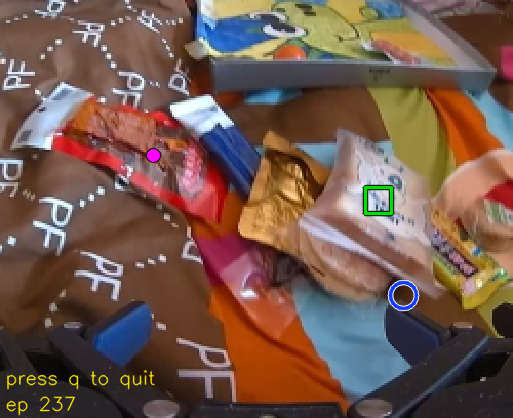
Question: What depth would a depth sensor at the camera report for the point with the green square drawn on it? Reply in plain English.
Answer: The camera sees the point with the green square drawn on it at a depth of 24 centimeters.

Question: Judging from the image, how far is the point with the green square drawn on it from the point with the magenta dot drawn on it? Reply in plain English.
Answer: The distance of the point with the green square drawn on it from the point with the magenta dot drawn on it is about 16 centimeters.

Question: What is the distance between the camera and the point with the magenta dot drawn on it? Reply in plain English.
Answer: The camera is separated from the point with the magenta dot drawn on it by 25 centimeters.

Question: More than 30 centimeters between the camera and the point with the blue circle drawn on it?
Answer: No.

